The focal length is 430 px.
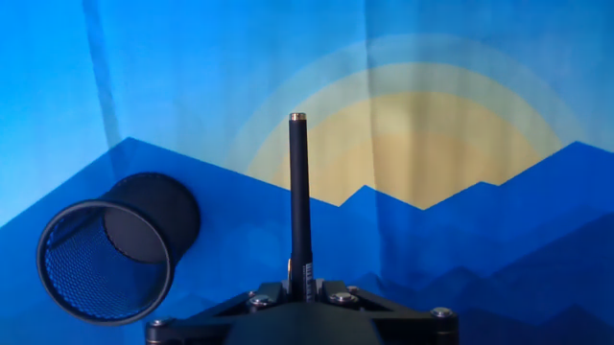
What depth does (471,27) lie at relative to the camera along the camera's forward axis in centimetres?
36.2

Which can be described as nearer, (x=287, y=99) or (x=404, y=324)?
(x=404, y=324)

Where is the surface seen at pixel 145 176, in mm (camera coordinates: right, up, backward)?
(-137, -7, -362)

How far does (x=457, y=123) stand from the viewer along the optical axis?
37.6 centimetres

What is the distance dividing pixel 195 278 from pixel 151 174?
0.101m

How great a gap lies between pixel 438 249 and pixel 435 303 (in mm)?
52

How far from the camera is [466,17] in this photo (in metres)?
0.360

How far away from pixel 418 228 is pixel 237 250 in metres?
0.164

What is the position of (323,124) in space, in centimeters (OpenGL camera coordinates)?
(1.2, 3.8, -37.1)

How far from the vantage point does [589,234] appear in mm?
399

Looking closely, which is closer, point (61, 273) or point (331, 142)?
point (61, 273)

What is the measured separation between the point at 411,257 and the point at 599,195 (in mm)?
178

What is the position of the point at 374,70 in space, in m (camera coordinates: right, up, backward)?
(0.055, 0.083, -0.365)

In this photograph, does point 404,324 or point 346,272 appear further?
point 346,272

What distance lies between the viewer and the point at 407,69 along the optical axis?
36.6 cm

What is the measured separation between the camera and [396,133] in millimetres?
375

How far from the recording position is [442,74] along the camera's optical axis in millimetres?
368

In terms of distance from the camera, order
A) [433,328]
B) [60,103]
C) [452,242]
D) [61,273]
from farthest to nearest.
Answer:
[452,242]
[60,103]
[61,273]
[433,328]

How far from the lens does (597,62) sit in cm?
37.2

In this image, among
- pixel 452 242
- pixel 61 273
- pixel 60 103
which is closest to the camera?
pixel 61 273

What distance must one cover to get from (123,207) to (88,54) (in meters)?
0.153

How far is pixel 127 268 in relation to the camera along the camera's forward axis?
14.62 inches

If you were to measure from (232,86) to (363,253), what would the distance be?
0.187 meters
